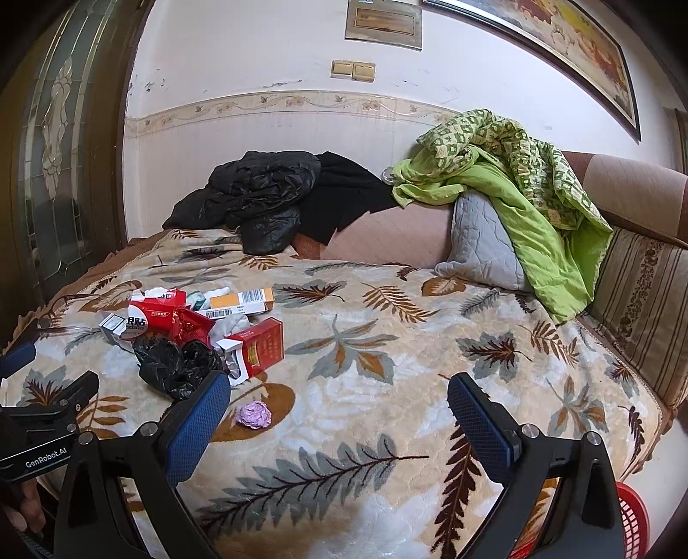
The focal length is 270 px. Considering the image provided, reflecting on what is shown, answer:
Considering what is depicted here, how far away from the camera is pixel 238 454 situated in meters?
0.199

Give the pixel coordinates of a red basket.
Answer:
[632, 520]

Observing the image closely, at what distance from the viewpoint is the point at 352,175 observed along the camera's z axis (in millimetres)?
830

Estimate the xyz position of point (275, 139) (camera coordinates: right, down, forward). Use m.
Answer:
(-0.248, -0.613, 0.874)

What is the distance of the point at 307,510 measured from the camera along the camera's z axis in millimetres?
162

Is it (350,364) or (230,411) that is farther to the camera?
(350,364)

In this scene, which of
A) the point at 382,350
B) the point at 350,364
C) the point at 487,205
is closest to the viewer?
the point at 350,364

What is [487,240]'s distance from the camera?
0.625 metres

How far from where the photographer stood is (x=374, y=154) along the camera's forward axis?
2.987 feet

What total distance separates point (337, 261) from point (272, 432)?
55.6 centimetres

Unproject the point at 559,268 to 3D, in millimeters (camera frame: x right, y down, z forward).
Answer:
(633, -85, 563)

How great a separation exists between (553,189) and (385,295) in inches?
26.98

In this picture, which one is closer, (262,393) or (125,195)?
(262,393)

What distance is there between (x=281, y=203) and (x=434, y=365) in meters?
0.576

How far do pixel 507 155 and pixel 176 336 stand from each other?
39.92 inches

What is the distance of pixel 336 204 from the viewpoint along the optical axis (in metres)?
0.747

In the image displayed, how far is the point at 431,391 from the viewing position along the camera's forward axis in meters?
0.299

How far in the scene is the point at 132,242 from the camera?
645 millimetres
